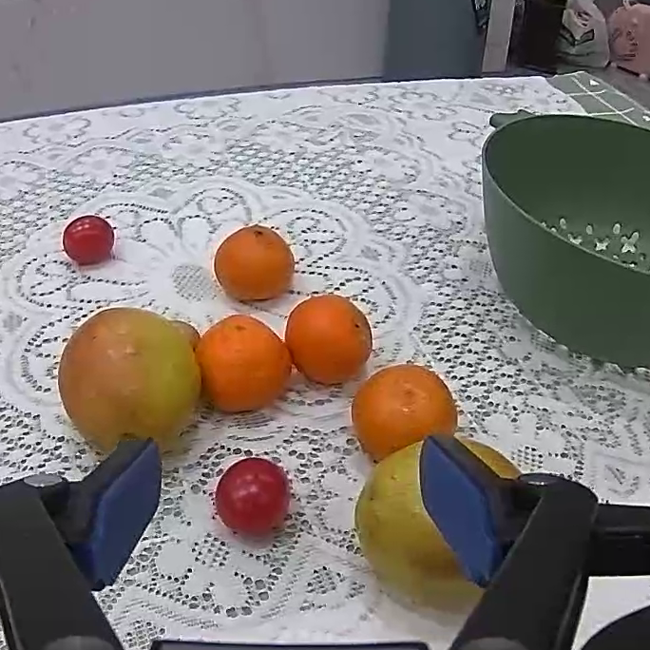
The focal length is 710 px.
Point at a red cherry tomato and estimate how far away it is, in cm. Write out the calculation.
Location: (256, 487)
Opposite edges: (252, 457), (252, 536)
Size in pixels = 536 − 457 = 79 px
Physical size ≈ 3.3 cm
Depth = focal length × physical size ÷ size in pixels = 710 × 3.3 ÷ 79 = 29.7 cm
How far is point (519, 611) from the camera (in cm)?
6.9
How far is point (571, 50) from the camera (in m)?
2.02
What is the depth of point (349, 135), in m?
0.59
